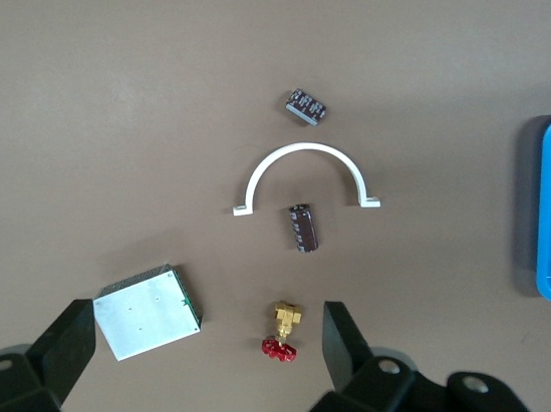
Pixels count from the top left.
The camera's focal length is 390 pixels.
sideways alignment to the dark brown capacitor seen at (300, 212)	Right: 4 in
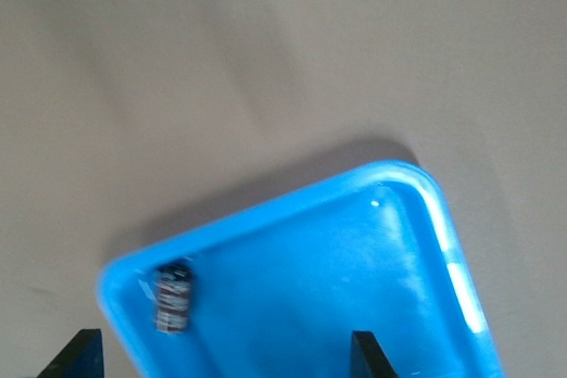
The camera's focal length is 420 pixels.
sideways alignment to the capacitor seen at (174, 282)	Left: 2 in
